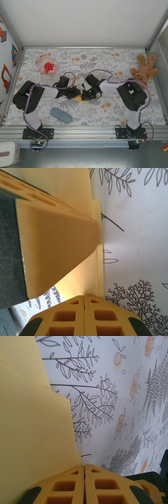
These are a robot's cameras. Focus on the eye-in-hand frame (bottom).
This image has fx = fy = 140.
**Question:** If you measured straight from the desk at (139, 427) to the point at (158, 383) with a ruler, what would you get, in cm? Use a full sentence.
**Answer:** The 3D distance between the desk at (139, 427) and the point at (158, 383) comes to 6.7 centimetres.

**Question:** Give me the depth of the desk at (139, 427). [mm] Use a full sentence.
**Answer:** In camera coordinates, the desk at (139, 427) has a depth of 175 millimetres.

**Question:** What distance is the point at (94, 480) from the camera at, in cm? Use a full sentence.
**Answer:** The range from the camera to the point at (94, 480) is 6.9 centimetres.

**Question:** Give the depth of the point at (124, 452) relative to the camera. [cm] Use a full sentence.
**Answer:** The distance from the camera to the point at (124, 452) is 15.6 centimetres.

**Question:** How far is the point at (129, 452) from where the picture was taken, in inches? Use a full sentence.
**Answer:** The point at (129, 452) lies at roughly 6.7 inches from the camera.

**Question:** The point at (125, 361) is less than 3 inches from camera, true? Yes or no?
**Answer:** no

